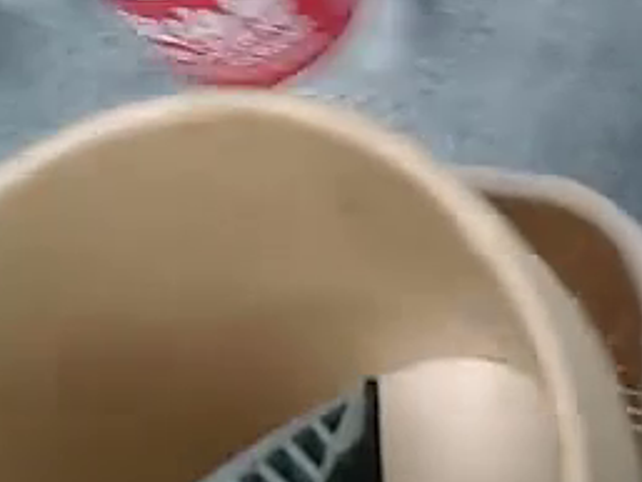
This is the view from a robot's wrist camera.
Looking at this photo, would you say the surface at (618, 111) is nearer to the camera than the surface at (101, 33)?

Yes

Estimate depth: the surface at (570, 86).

Approximately 264 mm

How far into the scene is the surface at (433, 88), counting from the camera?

Approximately 277 mm

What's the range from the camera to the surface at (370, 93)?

Approximately 283 mm

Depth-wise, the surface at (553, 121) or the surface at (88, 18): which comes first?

The surface at (553, 121)

